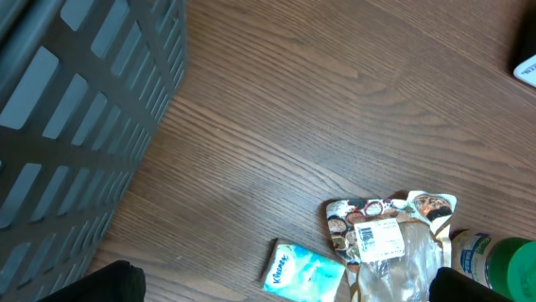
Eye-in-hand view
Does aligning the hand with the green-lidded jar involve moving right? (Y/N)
Y
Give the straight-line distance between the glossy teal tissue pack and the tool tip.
The glossy teal tissue pack is 22.6cm away.
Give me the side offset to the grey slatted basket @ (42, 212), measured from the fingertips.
For the grey slatted basket: 11.6cm to the left.
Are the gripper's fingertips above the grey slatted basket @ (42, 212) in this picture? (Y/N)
N.
